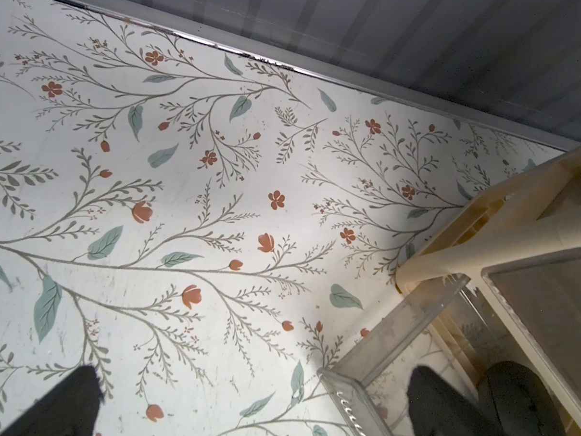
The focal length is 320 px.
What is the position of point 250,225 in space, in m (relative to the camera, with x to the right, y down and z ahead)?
(-0.035, 0.006, 0.277)

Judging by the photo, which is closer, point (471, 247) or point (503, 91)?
point (471, 247)

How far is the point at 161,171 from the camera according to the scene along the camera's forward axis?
261 mm

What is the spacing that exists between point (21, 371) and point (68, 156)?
5.69 inches

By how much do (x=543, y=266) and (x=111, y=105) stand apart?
0.32 m

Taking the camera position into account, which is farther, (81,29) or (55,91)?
(81,29)

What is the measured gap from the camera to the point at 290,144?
1.037 feet

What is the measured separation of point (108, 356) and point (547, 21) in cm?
48.4

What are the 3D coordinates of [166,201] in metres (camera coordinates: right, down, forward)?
(-0.103, -0.013, 0.256)

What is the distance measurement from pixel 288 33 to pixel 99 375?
1.163ft

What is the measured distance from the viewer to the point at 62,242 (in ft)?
0.72

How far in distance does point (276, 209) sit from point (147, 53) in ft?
0.61

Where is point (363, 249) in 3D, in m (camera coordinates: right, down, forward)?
(0.065, 0.026, 0.312)

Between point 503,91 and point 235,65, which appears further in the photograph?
point 503,91

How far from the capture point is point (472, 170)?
0.39 meters

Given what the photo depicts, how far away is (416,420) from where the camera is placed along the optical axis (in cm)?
9.8

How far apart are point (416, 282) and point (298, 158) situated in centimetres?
14.4

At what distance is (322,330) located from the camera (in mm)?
275

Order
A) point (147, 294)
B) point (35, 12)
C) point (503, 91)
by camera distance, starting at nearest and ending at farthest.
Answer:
point (147, 294)
point (35, 12)
point (503, 91)

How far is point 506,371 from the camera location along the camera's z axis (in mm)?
293

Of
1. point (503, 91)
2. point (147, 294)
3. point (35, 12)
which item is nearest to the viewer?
point (147, 294)

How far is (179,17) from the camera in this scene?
32.5cm

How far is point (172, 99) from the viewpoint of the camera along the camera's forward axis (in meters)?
0.28
